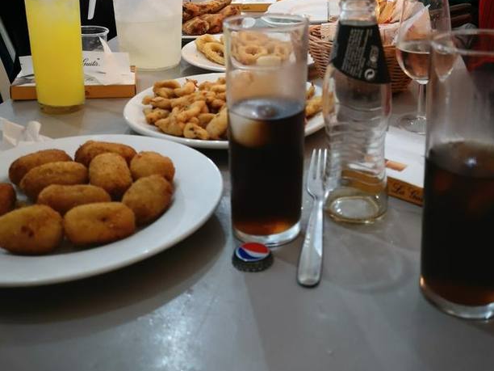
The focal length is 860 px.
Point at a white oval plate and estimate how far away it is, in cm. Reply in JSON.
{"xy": [150, 130], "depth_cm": 97.7}
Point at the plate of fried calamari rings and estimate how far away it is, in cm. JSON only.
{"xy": [198, 111], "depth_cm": 99.3}
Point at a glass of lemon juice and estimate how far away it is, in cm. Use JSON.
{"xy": [55, 38], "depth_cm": 107.4}
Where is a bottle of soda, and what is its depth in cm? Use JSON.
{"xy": [357, 112], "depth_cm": 84.3}
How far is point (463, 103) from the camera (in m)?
0.715
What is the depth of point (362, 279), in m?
0.756
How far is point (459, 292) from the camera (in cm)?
71.3
